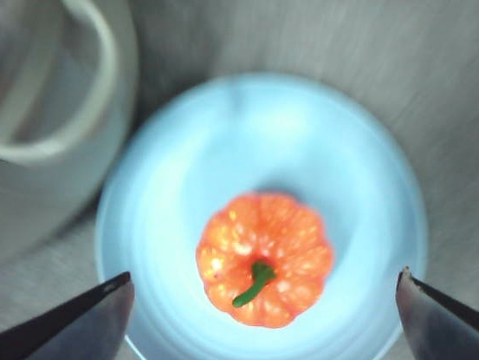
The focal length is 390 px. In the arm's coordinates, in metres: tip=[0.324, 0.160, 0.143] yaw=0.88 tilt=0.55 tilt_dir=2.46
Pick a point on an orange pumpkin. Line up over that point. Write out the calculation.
Orange pumpkin: at (265, 258)
Where the gripper would land: (265, 281)
Offset right in the picture ≈ 0.000 m
Offset up in the picture ≈ 0.011 m
Picture right, in the arm's axes = (cos(yaw), sin(yaw)) = (cos(0.88), sin(0.88)) = (0.637, 0.771)
Picture up, in the arm's axes = (-sin(yaw), cos(yaw)) = (-0.771, 0.637)
Move = offset right × picture right + offset up × picture up = 0.000 × (0.637, 0.771) + 0.011 × (-0.771, 0.637) = (-0.008, 0.007) m
Goal = tip + move = (0.324, 0.160) + (-0.008, 0.007) = (0.316, 0.167) m
Distance to move = √((-0.008)² + 0.007²) = 0.011 m
Lined up before moving (within 0.02 m)? 0.011 < 0.02, so yes
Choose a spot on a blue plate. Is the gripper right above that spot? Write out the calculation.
Blue plate: at (180, 155)
Where the gripper would land: (265, 281)
Offset right in the picture ≈ -0.058 m
Offset up in the picture ≈ 0.083 m
Picture right, in the arm's axes = (cos(yaw), sin(yaw)) = (cos(0.88), sin(0.88)) = (0.637, 0.771)
Picture up, in the arm's axes = (-sin(yaw), cos(yaw)) = (-0.771, 0.637)
Move = offset right × picture right + offset up × picture up = -0.058 × (0.637, 0.771) + 0.083 × (-0.771, 0.637) = (-0.101, 0.008) m
Goal = tip + move = (0.324, 0.160) + (-0.101, 0.008) = (0.223, 0.168) m
Distance to move = √((-0.101)² + 0.008²) = 0.101 m
Lined up (within 0.02 m)? 0.101 ≥ 0.02, so no
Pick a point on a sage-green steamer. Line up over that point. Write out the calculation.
Sage-green steamer: at (35, 103)
Where the gripper would land: (265, 281)
Offset right in the picture ≈ -0.094 m
Offset up in the picture ≈ 0.069 m
Picture right, in the arm's axes = (cos(yaw), sin(yaw)) = (cos(0.88), sin(0.88)) = (0.637, 0.771)
Picture up, in the arm's axes = (-sin(yaw), cos(yaw)) = (-0.771, 0.637)
Move = offset right × picture right + offset up × picture up = -0.094 × (0.637, 0.771) + 0.069 × (-0.771, 0.637) = (-0.113, -0.029) m
Goal = tip + move = (0.324, 0.160) + (-0.113, -0.029) = (0.211, 0.131) m
Distance to move = √((-0.113)² + (-0.029)²) = 0.117 m
Lined up before moving (within 0.02 m)? 0.117 ≥ 0.02, so no
